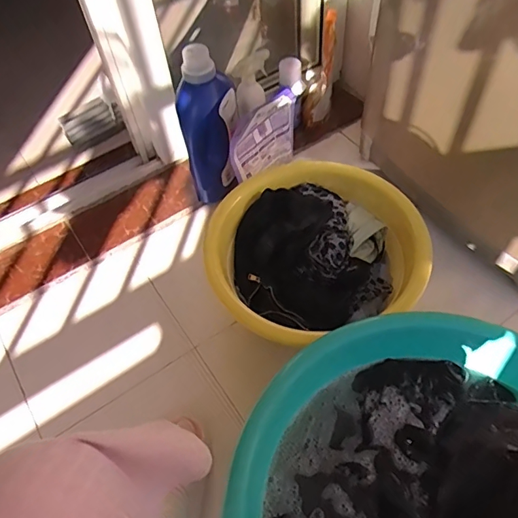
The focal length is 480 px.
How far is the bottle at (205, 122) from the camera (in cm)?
97.0
